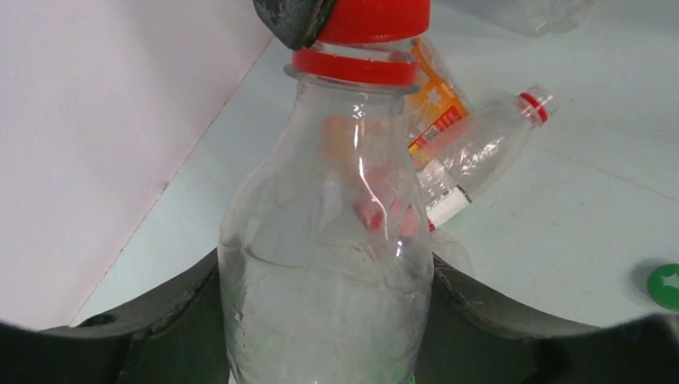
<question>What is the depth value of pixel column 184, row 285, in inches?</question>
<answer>Estimated at 3.8 inches.</answer>
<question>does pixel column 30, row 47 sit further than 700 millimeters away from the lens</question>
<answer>No</answer>
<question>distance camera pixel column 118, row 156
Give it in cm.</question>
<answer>59.9 centimeters or so.</answer>
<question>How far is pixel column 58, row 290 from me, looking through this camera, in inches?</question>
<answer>Depth: 25.1 inches.</answer>
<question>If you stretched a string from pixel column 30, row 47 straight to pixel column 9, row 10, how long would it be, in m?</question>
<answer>0.042 meters</answer>
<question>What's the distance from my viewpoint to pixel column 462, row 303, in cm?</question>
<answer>Close to 8.6 centimeters.</answer>
